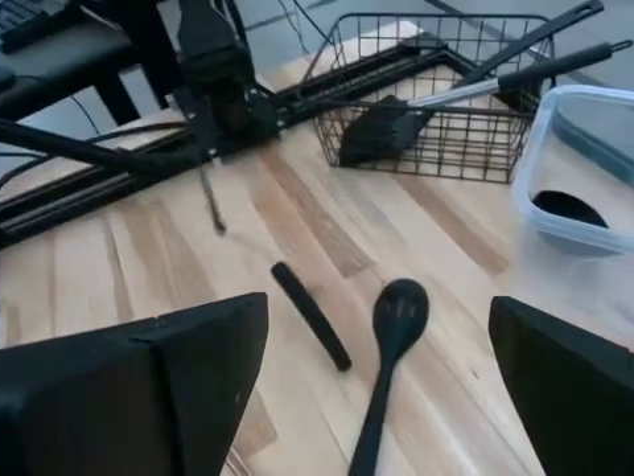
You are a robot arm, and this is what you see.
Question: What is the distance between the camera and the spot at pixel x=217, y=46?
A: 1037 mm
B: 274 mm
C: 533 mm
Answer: C: 533 mm

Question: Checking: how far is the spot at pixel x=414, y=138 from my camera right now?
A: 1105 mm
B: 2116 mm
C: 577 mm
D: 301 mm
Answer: C: 577 mm

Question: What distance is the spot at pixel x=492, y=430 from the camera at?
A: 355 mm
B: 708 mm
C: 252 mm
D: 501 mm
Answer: A: 355 mm

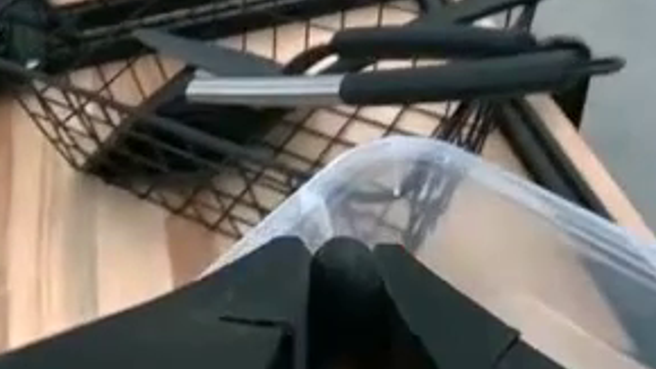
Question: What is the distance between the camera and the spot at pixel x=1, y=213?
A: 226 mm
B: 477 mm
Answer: B: 477 mm

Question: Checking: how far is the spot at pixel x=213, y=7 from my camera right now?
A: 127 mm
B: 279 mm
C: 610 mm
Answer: C: 610 mm

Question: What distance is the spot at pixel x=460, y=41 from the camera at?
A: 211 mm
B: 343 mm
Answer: B: 343 mm

